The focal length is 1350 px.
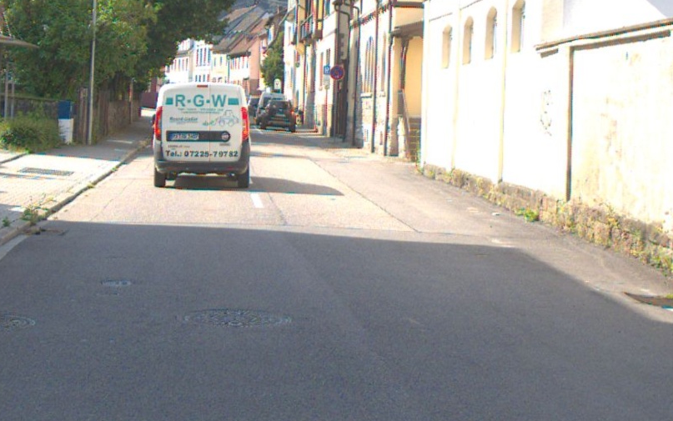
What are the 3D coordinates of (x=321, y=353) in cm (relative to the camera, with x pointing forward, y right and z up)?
(858, -10, -86)

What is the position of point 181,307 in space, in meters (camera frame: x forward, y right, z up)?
(10.33, -1.19, -0.71)

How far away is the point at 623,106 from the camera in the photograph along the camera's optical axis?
16.0 metres

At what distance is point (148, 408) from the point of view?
6.90m

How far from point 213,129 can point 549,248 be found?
9.03 metres

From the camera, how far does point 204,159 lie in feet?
77.6

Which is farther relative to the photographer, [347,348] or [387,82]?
[387,82]

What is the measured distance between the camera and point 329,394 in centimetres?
752

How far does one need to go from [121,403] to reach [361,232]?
32.7ft

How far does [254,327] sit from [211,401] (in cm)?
222

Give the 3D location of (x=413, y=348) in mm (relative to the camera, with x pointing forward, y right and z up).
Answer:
(8950, 497, -862)

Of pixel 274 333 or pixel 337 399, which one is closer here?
pixel 337 399

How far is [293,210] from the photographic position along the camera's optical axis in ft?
64.2

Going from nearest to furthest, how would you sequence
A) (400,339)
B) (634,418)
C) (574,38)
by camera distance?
(634,418), (400,339), (574,38)

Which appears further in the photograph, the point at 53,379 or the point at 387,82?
the point at 387,82

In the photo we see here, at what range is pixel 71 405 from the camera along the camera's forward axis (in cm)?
688

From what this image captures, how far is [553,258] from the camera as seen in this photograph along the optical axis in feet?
49.6

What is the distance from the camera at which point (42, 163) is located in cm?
2882

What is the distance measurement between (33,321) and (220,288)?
2.20 m

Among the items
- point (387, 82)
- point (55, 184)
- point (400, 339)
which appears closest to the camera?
point (400, 339)

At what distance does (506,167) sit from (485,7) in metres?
3.64

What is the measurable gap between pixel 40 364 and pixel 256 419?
1.72 metres

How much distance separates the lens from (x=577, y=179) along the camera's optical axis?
17.9 metres
